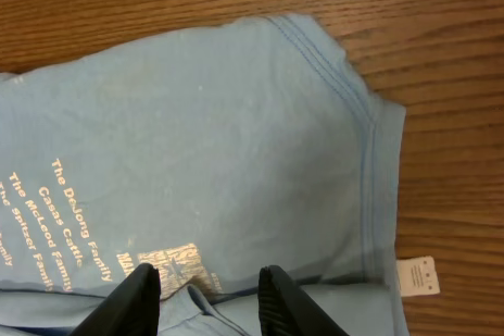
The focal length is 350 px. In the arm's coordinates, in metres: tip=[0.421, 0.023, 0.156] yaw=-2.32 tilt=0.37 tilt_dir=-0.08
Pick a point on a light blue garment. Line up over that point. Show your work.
Light blue garment: pixel (200, 142)
Where the gripper would land: (262, 171)
Error right in the picture ≈ -0.046 m
Error up in the picture ≈ 0.019 m
Picture right, in the arm's axes = (cos(yaw), sin(yaw)) = (cos(-2.32), sin(-2.32)) = (-0.681, -0.732)
Picture up, in the arm's axes = (-sin(yaw), cos(yaw)) = (0.732, -0.681)
Move = error right × picture right + error up × picture up = -0.046 × (-0.681, -0.732) + 0.019 × (0.732, -0.681) = (0.045, 0.021) m
Goal = tip + move = (0.421, 0.023) + (0.045, 0.021) = (0.466, 0.044) m
Length of the move = √(0.045² + 0.021²) = 0.050 m
Lined up before the move (within 0.02 m)? 0.050 ≥ 0.02, so no
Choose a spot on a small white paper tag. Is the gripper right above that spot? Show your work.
Small white paper tag: pixel (419, 284)
Where the gripper would land: (262, 171)
Error right in the picture ≈ 0.107 m
Error up in the picture ≈ -0.071 m
Picture right, in the arm's axes = (cos(yaw), sin(yaw)) = (cos(-2.32), sin(-2.32)) = (-0.681, -0.732)
Picture up, in the arm's axes = (-sin(yaw), cos(yaw)) = (0.732, -0.681)
Move = error right × picture right + error up × picture up = 0.107 × (-0.681, -0.732) + (-0.071) × (0.732, -0.681) = (-0.125, -0.030) m
Goal = tip + move = (0.421, 0.023) + (-0.125, -0.030) = (0.296, -0.007) m
Length of the move = √((-0.125)² + (-0.030)²) = 0.129 m
Lined up (within 0.02 m)? 0.129 ≥ 0.02, so no
